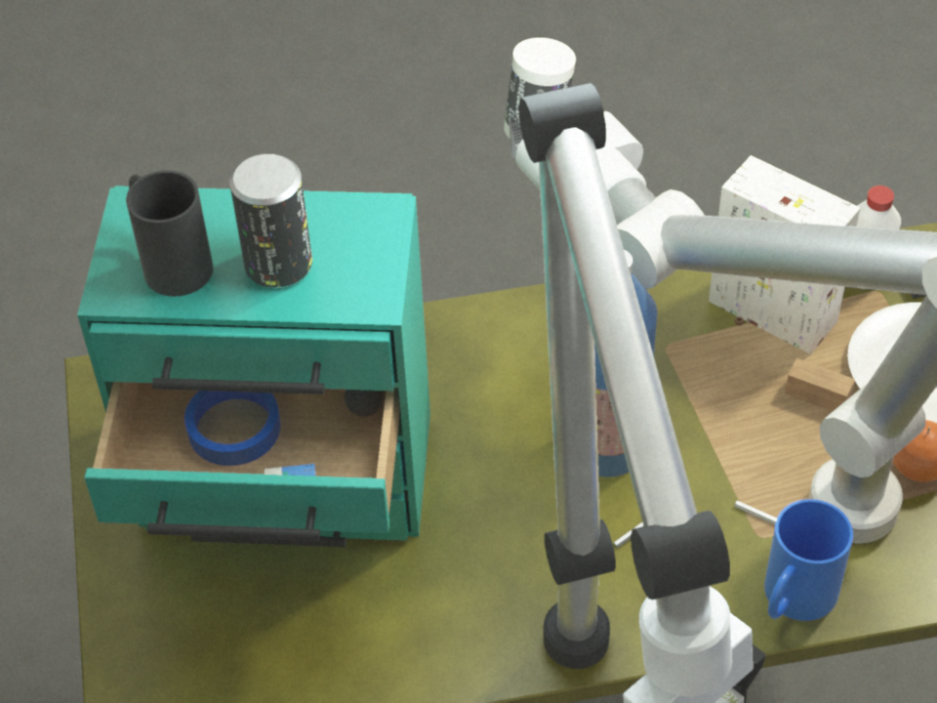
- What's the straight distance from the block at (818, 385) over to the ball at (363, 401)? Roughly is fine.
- 2 ft.
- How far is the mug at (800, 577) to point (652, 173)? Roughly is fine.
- 5 ft.
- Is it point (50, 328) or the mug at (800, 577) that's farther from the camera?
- Point (50, 328).
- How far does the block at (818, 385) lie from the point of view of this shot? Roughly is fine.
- 7 ft.
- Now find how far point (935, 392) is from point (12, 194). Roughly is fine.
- 6 ft.
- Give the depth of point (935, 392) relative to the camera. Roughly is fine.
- 7 ft.
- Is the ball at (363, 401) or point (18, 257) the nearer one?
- The ball at (363, 401).
